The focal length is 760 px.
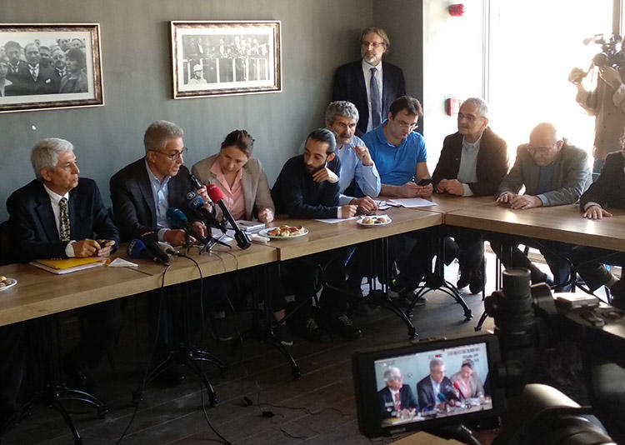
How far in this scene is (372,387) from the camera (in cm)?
113

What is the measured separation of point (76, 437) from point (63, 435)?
18 cm

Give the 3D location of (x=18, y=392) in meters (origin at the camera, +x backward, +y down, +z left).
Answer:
(-3.36, 0.75, 1.30)

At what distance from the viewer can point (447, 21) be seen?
596 centimetres

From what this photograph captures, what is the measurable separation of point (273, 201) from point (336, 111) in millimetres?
679

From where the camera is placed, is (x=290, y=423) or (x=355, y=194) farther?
(x=355, y=194)

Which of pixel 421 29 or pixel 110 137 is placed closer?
pixel 110 137

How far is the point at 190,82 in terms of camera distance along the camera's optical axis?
16.6 feet

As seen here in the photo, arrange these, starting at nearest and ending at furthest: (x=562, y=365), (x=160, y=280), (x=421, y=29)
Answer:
(x=562, y=365) < (x=160, y=280) < (x=421, y=29)

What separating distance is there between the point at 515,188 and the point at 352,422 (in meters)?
1.94

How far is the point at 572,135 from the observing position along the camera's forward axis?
5691 millimetres

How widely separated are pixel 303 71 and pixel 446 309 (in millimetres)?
2119

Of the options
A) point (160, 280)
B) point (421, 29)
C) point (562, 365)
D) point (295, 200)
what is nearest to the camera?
point (562, 365)

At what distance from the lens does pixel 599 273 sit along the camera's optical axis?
427 centimetres

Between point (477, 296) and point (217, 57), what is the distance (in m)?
2.38

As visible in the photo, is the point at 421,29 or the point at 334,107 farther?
the point at 421,29

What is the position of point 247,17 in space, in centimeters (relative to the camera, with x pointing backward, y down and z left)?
(-532, -143, 46)

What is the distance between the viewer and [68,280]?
119 inches

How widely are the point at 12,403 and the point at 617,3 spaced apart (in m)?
4.45

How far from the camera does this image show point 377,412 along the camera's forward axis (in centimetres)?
114

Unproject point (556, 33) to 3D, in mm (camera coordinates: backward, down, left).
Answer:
(-5703, -1415, -1827)

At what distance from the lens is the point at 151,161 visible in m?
3.84

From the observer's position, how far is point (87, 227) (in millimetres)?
3582
